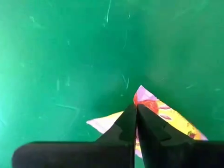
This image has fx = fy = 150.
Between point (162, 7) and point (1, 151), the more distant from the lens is point (1, 151).
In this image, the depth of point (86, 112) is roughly 14.3 cm.
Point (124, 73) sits 12.3 cm from the camera.
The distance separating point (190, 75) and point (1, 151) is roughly 21.1 cm.
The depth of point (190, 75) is 12.0 cm.
